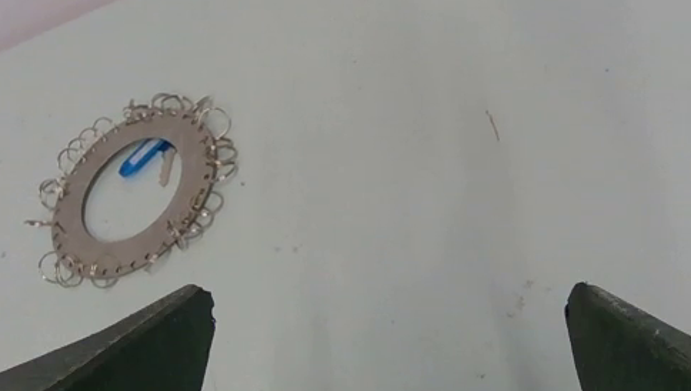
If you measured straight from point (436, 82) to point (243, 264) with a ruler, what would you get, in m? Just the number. 0.169
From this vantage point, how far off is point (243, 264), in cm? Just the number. 38.1
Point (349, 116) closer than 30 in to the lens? Yes.
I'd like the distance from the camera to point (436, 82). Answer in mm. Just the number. 401
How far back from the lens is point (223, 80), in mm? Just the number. 489
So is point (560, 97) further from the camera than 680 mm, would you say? No.
